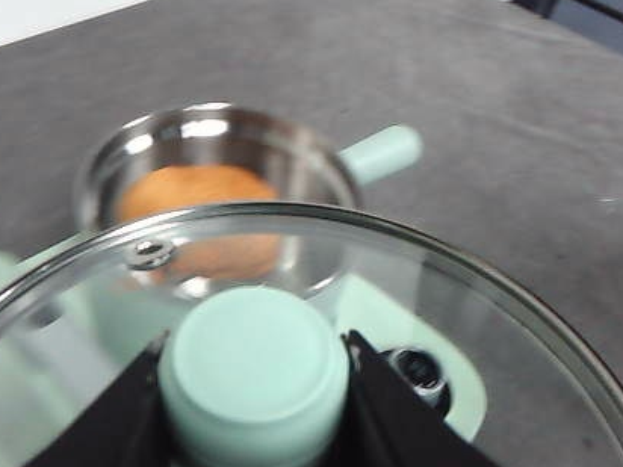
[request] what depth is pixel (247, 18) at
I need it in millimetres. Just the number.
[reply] 789
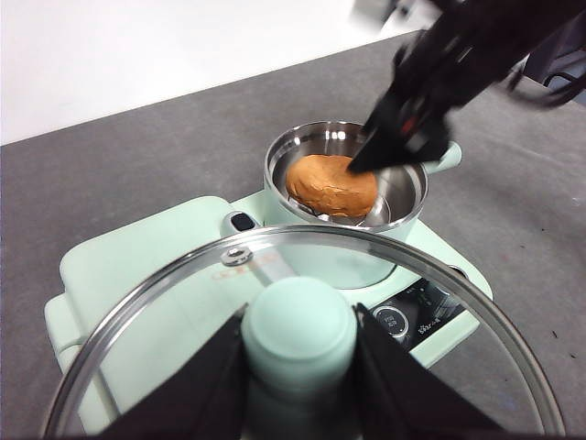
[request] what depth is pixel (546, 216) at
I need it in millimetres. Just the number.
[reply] 587
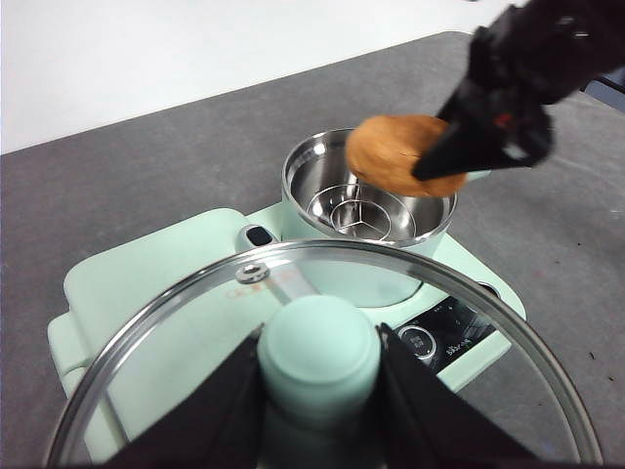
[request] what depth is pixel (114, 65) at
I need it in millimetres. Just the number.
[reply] 606
